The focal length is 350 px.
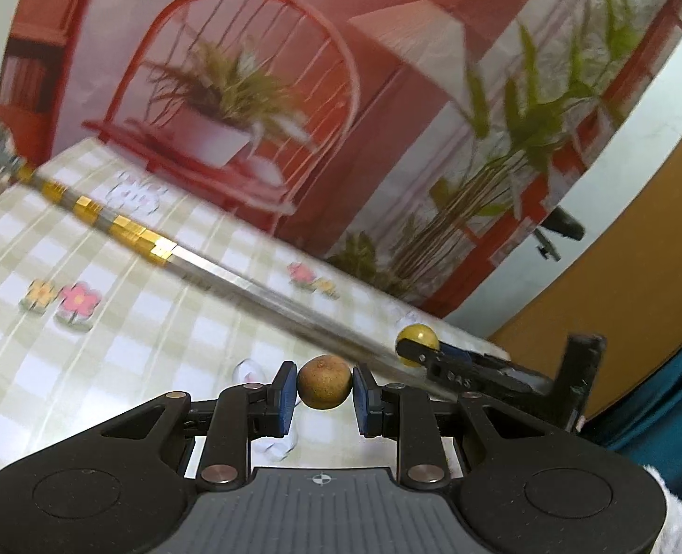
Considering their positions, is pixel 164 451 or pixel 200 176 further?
pixel 200 176

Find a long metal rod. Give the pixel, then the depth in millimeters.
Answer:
(244, 283), 369 millimeters

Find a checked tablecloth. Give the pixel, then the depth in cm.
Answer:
[94, 345], 24.1 cm

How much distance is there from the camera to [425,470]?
6.1 cm

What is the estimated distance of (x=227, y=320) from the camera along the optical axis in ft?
1.16

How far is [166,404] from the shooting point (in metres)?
0.08

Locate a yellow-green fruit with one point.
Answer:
[418, 336]

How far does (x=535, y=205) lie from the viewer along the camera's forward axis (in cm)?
69.0

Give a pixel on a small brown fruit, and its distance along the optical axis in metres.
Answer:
(324,382), 0.128 metres

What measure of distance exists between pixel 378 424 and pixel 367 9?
56.8 centimetres

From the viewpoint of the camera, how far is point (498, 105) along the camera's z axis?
547mm

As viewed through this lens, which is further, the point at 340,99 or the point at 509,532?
the point at 340,99

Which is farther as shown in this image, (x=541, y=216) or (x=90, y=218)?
(x=541, y=216)

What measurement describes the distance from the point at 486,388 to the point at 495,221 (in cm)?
54.8

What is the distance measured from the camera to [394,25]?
451mm

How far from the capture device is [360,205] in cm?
66.7

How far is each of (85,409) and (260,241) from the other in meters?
0.33

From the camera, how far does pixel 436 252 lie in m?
0.75

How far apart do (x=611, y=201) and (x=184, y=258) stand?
1.21 metres

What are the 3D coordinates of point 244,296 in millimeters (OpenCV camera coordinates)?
(-103, 21, 369)

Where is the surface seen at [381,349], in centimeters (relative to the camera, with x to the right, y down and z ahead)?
(4.9, 8.9, 42.6)
